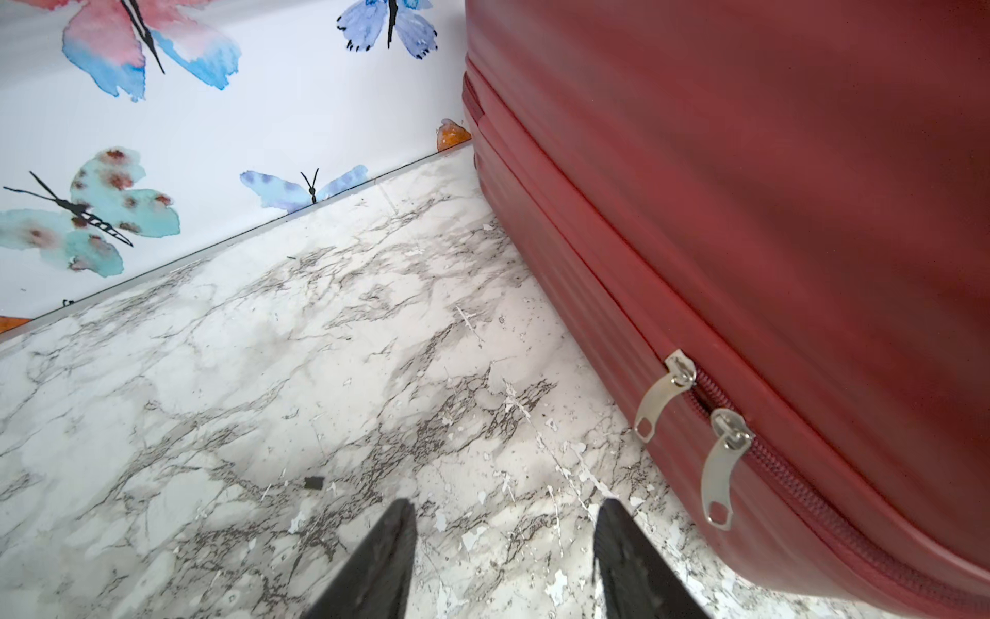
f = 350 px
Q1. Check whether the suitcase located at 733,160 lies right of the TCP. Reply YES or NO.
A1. YES

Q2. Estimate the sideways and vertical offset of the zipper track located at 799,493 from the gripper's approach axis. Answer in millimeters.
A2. Right by 109 mm and down by 23 mm

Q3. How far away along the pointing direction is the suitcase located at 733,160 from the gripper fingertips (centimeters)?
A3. 5.0 cm

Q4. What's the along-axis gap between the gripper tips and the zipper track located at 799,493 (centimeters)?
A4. 2.3 cm

